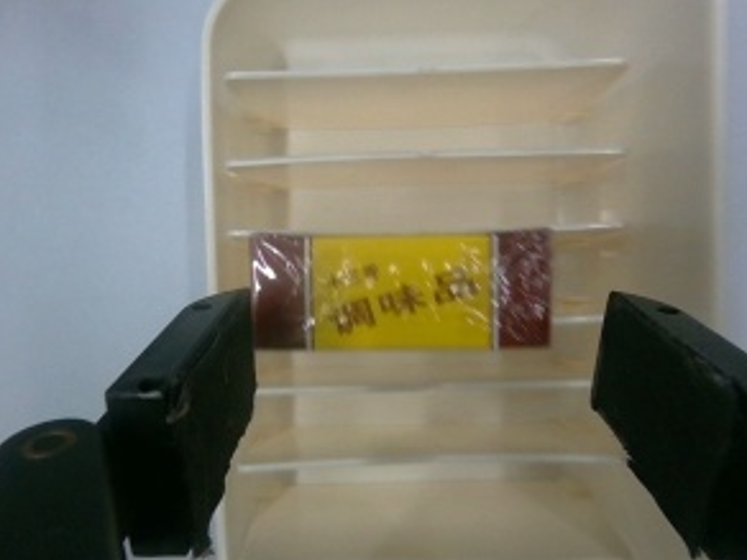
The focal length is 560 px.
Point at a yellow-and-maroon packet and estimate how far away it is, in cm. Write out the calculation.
Location: (405, 290)
Endpoints: (401, 237), (402, 350)
Apparent size = √((402 - 401)² + (350 - 237)²) = 113 px
Real size ≈ 2.2 cm
Distance = focal length × real size / apparent size = 560 × 2.2 / 113 = 10.9 cm
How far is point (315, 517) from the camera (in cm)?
20.3
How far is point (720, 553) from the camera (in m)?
0.072
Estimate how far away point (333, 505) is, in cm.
21.2
